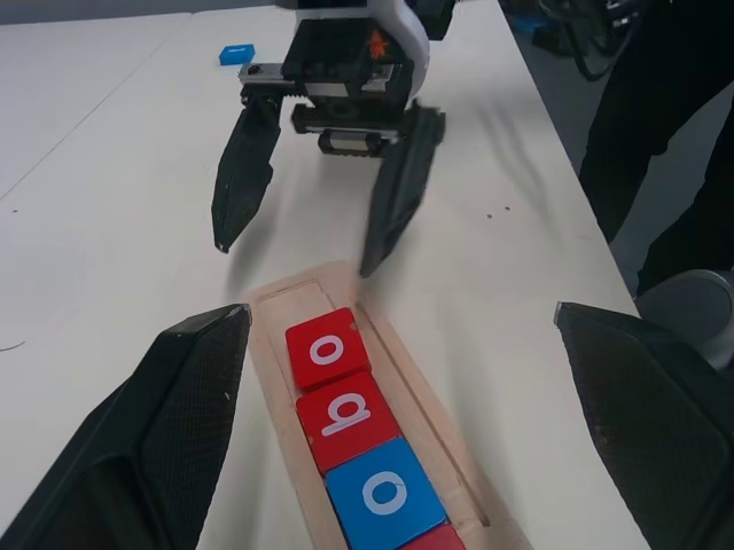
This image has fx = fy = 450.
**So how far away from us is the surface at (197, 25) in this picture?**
57.1 centimeters.

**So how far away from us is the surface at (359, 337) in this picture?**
20.0 centimeters.

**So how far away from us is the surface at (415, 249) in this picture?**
24.7 centimeters.

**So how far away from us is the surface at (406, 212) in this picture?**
18.8 centimeters.

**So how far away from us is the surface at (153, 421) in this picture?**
6.1 centimeters.

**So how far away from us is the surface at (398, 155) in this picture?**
19.0 centimeters.

